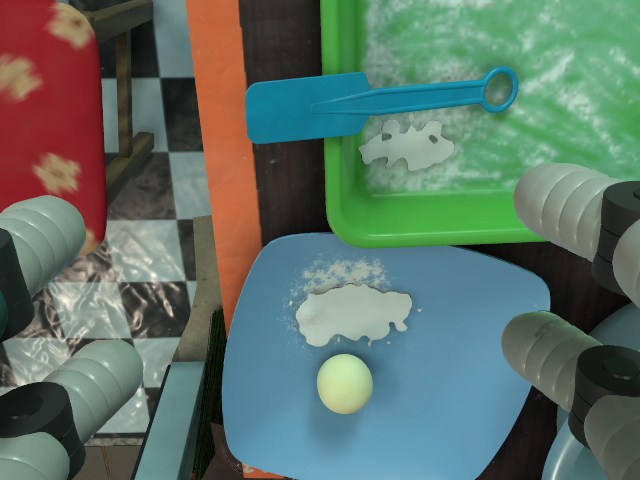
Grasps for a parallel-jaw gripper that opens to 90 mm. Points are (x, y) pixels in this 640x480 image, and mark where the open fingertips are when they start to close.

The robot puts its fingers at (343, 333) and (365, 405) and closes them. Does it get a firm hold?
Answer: Yes

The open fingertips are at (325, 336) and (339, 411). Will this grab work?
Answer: Yes

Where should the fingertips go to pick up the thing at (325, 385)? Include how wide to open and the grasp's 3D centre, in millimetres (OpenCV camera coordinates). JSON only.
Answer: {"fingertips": [[303, 376], [383, 370]], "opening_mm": 68, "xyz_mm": [20, 112, 504]}

